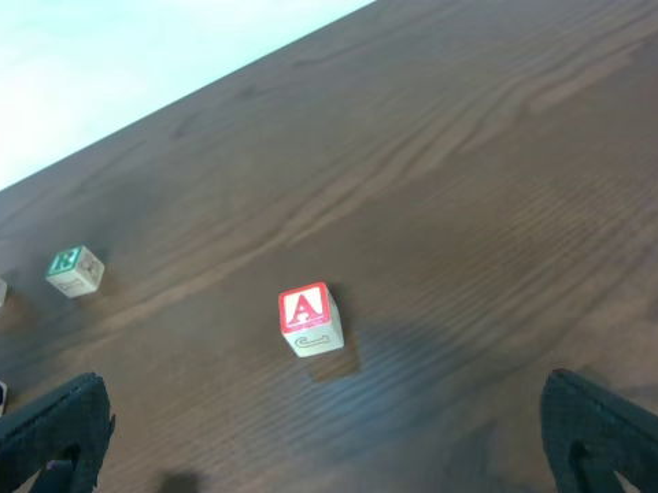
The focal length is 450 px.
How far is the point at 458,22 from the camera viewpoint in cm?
49.3

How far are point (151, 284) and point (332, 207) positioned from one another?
6.27 inches

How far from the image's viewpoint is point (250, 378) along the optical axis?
27.5 cm

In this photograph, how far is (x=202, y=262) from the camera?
0.357 metres

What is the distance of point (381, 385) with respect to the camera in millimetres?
248

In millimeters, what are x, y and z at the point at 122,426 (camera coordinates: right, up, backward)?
(-131, -115, -279)

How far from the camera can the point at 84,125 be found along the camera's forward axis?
0.575 metres

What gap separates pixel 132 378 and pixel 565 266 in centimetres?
28.7

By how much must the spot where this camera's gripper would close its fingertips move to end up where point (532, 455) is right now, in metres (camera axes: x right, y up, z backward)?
(0.096, -0.062, -0.111)

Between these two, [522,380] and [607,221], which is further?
[607,221]

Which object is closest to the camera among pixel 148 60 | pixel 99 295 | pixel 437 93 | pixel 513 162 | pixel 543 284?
pixel 543 284

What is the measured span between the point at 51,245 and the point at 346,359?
1.127 feet

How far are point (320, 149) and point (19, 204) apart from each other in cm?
37.8

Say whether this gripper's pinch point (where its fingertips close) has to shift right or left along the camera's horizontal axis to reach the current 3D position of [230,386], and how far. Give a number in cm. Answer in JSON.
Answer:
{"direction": "left", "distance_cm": 5.8}

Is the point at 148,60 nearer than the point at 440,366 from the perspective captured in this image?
No

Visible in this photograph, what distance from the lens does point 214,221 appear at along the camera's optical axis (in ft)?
1.269

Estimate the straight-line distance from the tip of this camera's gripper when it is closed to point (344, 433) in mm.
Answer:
157

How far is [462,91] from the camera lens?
0.405m

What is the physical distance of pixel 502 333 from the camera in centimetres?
24.8

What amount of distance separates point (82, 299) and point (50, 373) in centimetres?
6.7

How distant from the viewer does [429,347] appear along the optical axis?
0.255m

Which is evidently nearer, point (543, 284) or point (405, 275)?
point (543, 284)

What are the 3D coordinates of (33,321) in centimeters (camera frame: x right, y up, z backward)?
(-25.3, -6.4, -37.1)

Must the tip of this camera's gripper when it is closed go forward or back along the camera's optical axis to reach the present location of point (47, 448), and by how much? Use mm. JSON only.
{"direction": "back", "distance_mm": 20}

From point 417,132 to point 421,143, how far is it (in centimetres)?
1.7

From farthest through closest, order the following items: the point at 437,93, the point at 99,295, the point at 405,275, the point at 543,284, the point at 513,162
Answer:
the point at 437,93 → the point at 99,295 → the point at 513,162 → the point at 405,275 → the point at 543,284

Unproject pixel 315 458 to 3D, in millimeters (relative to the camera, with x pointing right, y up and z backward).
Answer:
(-7, -111, -233)
